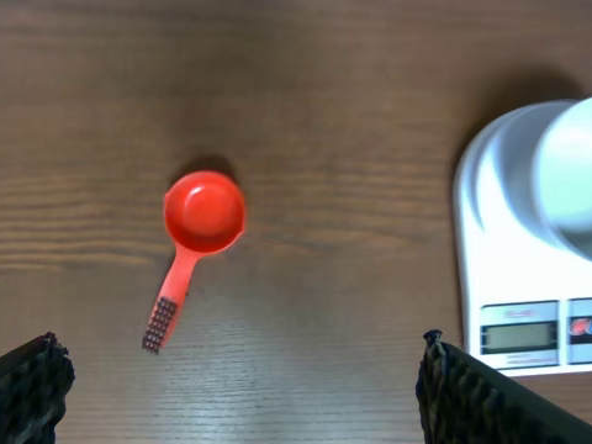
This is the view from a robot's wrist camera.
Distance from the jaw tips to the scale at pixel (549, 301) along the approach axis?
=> 7.5 inches
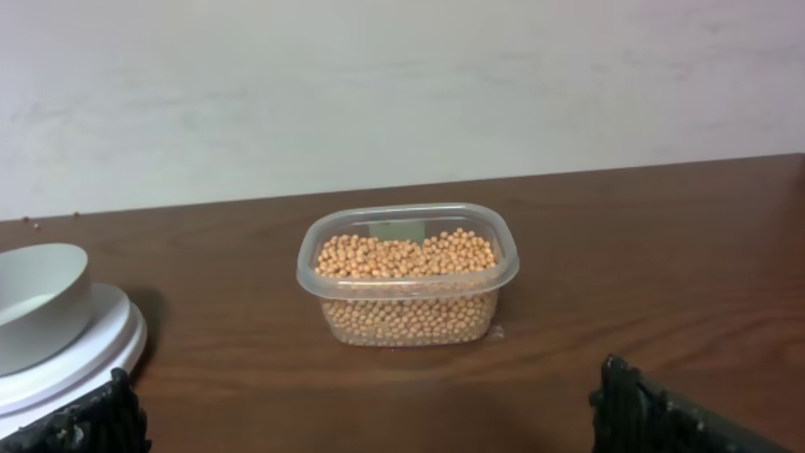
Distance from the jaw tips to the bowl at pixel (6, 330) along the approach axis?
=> 6.6 inches
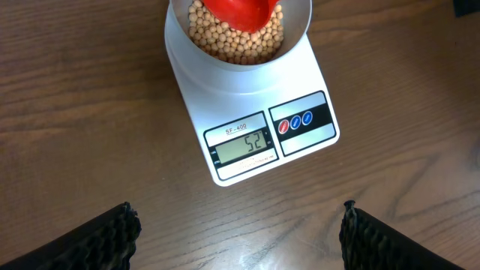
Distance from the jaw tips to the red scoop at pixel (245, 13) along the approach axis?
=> 7.1 inches
